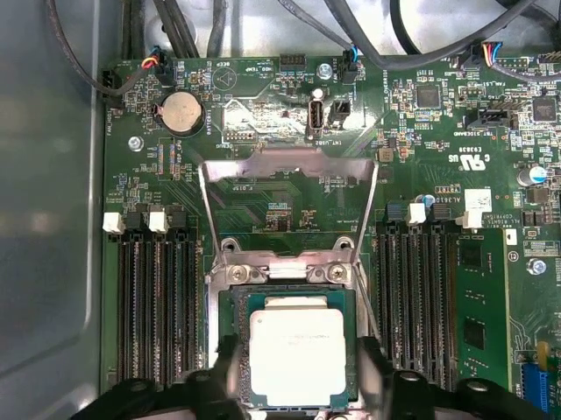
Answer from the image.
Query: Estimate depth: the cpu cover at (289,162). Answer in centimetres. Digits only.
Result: 17.1
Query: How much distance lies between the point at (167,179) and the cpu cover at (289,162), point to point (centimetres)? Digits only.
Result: 6.1
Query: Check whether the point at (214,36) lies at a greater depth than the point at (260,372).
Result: yes
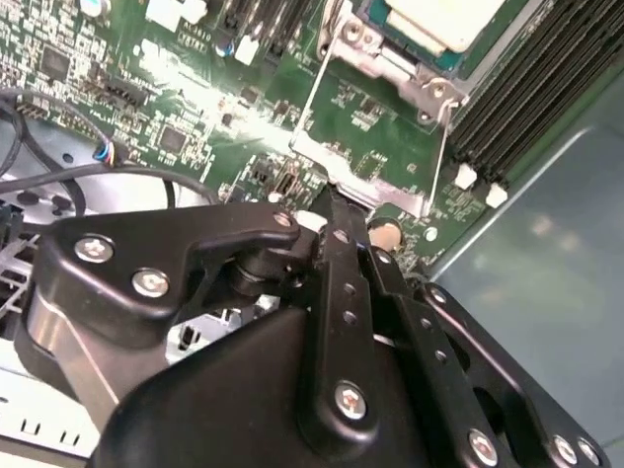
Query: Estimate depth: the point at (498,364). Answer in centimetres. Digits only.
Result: 9.9
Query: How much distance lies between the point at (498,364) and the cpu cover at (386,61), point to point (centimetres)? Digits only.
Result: 12.8
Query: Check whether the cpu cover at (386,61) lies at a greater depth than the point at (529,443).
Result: yes
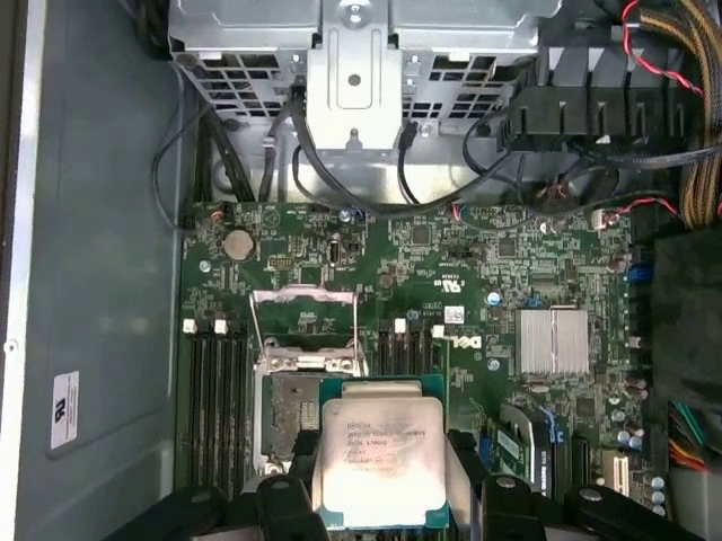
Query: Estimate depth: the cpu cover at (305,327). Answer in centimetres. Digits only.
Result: 30.0
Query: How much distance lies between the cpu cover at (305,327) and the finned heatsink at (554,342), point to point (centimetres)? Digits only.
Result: 16.3
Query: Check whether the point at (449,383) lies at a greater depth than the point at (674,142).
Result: yes
